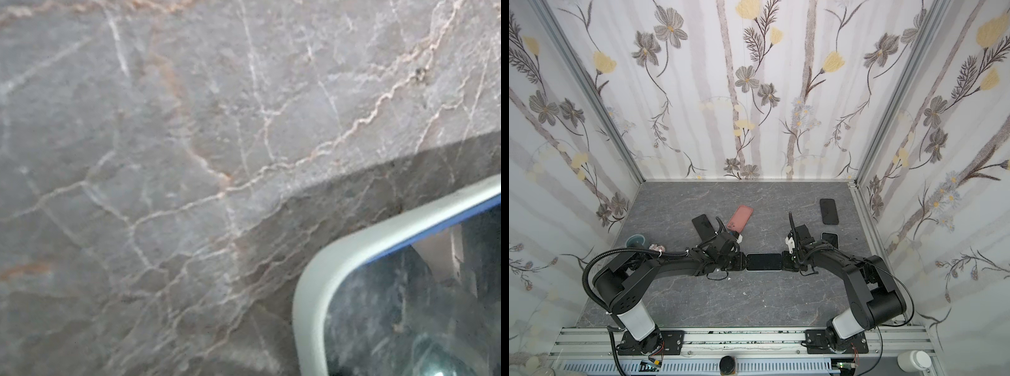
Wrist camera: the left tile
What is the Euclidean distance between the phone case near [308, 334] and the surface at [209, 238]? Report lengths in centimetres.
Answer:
approx 2.7 centimetres
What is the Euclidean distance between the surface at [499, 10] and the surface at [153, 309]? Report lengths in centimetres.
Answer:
approx 12.2 centimetres
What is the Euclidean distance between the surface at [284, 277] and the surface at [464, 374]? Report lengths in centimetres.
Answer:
approx 5.1 centimetres
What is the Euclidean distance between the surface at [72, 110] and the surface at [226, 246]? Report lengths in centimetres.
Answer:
approx 3.6 centimetres
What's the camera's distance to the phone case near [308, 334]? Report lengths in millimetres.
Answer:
88 millimetres from the camera.
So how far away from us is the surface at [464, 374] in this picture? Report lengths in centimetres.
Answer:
Roughly 10.1 centimetres.
